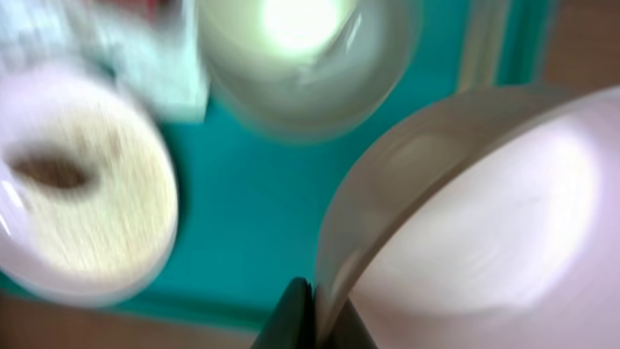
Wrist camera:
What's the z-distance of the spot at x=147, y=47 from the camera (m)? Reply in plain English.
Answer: The distance from the camera to the spot at x=147, y=47 is 0.241 metres.
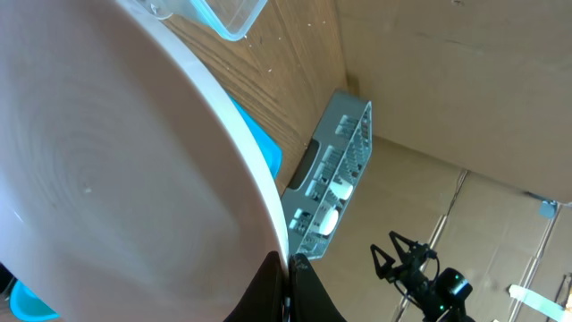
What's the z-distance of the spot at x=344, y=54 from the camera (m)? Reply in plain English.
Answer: The distance from the camera to the spot at x=344, y=54 is 0.760 metres.
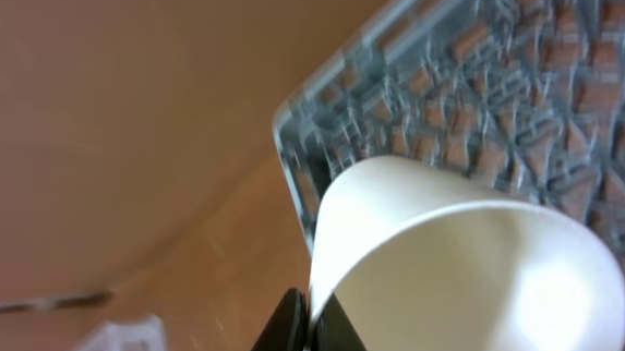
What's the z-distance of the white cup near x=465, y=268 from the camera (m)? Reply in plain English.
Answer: The distance from the camera to the white cup near x=465, y=268 is 0.140 metres.
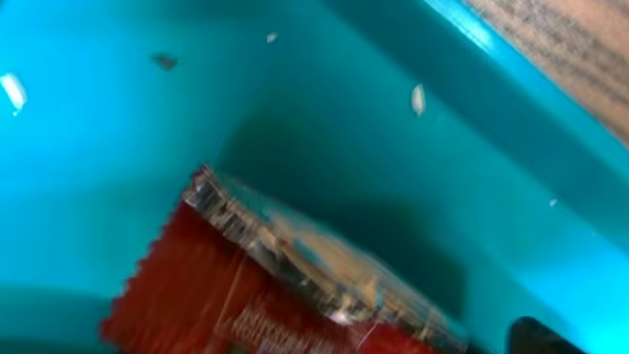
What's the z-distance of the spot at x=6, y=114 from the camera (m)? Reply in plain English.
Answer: The distance from the camera to the spot at x=6, y=114 is 0.100 metres.
